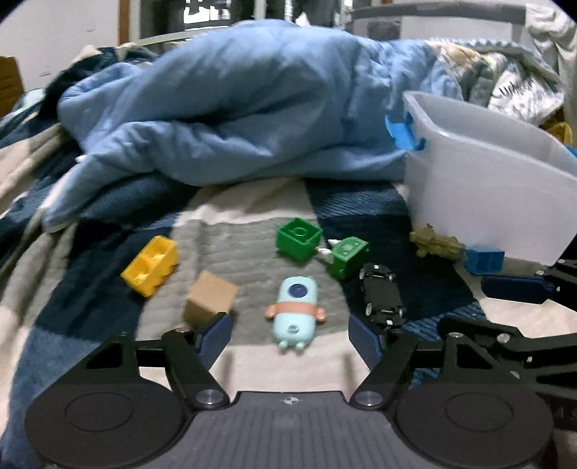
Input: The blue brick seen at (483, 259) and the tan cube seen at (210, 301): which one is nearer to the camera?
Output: The tan cube.
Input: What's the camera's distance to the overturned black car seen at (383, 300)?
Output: 19.0 cm.
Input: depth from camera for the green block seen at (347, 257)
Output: 21.6 cm.
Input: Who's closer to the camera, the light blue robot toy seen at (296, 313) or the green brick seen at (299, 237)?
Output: The light blue robot toy.
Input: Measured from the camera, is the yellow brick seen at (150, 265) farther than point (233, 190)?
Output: No.
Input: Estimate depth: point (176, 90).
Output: 24.2 cm.
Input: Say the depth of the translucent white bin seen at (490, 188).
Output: 19.7 cm.
